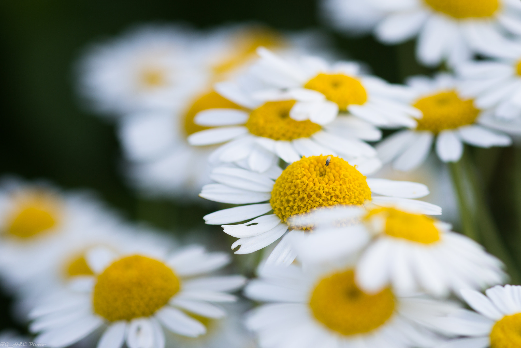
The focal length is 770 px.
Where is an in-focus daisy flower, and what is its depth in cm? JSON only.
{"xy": [295, 199], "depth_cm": 6.7}
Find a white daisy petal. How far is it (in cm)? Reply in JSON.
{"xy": [236, 214], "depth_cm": 6.9}
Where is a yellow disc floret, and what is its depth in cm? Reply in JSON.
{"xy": [317, 186], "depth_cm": 6.7}
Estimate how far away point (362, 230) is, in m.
0.060
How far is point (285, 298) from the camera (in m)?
0.064
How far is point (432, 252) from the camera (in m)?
0.059
